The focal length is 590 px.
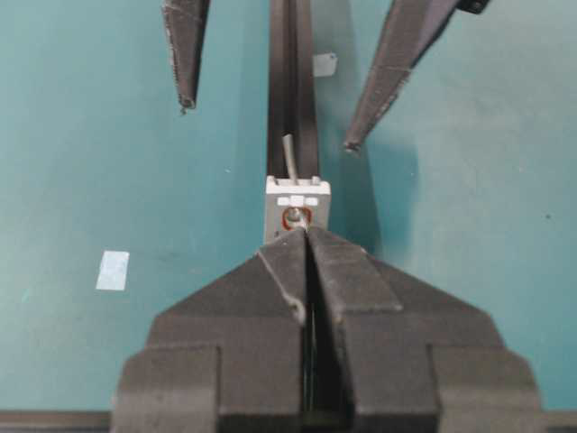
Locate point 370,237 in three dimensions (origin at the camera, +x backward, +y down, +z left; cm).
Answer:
(-24.1, 0.5, -3.5)

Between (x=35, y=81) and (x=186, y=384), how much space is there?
0.878ft

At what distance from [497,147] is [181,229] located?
151mm

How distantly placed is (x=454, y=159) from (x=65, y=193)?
17.4 centimetres

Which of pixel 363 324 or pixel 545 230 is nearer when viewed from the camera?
pixel 363 324

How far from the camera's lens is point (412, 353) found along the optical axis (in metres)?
0.076

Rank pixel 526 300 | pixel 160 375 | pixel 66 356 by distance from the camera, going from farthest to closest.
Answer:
1. pixel 526 300
2. pixel 66 356
3. pixel 160 375

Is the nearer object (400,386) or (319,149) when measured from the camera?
(400,386)

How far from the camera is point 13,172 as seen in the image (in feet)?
0.842

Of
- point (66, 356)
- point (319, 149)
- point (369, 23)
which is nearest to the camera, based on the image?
point (66, 356)

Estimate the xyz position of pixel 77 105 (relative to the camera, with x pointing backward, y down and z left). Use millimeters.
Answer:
(-284, -58, 100)

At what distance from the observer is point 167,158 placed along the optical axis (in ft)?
0.867

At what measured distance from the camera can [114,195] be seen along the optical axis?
25.0cm

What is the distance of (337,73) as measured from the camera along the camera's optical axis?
0.307 m

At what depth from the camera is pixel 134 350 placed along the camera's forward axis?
0.207 m

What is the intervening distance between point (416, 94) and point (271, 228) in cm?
14.7

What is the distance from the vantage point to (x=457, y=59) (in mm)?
316

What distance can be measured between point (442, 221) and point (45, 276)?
16.1 cm

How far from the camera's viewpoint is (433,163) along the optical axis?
268mm

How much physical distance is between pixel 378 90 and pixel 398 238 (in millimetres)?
88

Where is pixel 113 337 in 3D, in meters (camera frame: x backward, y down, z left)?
(-0.210, 0.040, 0.061)

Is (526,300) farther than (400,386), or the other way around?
(526,300)

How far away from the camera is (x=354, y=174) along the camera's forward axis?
0.861ft
